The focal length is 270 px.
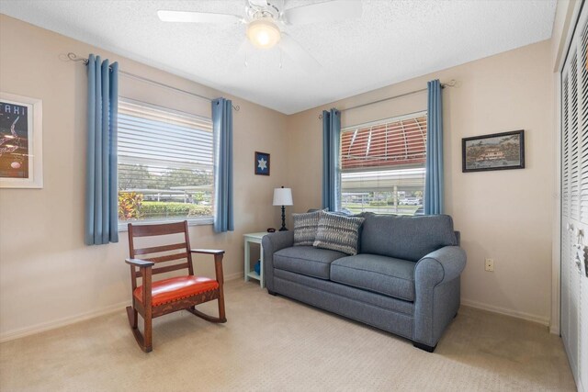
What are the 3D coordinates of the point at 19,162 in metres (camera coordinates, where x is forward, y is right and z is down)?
(2.11, -2.14, -0.27)

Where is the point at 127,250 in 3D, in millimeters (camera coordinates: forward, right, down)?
(2695, -1661, 540)

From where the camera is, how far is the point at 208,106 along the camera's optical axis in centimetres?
339

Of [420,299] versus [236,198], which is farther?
[236,198]

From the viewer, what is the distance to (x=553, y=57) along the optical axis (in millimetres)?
2162

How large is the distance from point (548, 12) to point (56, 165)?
4.04 meters

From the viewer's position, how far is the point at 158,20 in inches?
84.7

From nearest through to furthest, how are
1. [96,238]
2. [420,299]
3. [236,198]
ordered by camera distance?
[420,299] < [96,238] < [236,198]

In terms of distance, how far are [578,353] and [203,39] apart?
3431mm

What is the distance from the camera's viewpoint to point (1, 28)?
2047 mm

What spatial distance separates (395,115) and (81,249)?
353cm

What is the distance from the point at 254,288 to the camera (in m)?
3.25

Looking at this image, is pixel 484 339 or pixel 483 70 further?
pixel 483 70

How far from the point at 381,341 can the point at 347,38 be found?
8.24ft

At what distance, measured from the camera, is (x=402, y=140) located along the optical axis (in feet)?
10.6

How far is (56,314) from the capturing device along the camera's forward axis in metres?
2.28

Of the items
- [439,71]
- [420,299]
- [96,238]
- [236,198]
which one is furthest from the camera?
[236,198]

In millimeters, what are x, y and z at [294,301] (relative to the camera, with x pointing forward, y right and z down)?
(2871, 5, 1121)

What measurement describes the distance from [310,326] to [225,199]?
180cm

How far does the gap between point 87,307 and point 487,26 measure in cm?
416

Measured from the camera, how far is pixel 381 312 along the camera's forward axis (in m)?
2.15

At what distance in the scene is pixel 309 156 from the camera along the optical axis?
411 centimetres

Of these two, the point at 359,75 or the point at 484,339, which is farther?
the point at 359,75
